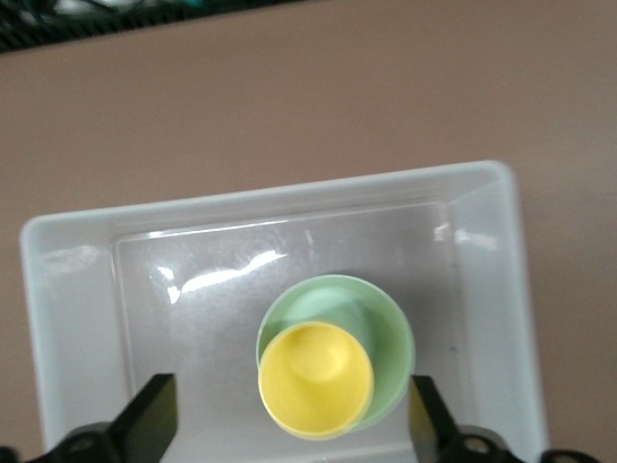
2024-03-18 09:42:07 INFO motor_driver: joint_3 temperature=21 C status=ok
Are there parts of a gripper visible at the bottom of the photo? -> Yes, two dark gripper fingers are visible near the bottom edge.
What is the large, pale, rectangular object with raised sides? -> It is a whitish, translucent plastic bin or tray.
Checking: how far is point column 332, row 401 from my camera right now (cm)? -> 30.5 cm.
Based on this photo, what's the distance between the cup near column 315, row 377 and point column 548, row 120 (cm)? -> 29.6 cm.
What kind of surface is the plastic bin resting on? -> A plain brown surface
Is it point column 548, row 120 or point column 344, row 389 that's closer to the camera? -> Point column 344, row 389.
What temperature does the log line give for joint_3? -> 21 C
